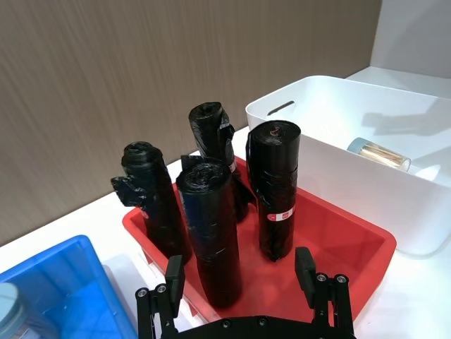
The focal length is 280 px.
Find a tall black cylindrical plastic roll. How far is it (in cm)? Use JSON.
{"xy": [273, 141], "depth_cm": 24.8}
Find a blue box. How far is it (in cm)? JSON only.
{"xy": [63, 282], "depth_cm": 31.2}
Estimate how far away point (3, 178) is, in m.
0.376
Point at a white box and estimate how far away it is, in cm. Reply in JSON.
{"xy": [334, 111], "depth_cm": 50.4}
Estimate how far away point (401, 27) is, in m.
0.734
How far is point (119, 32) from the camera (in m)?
0.391
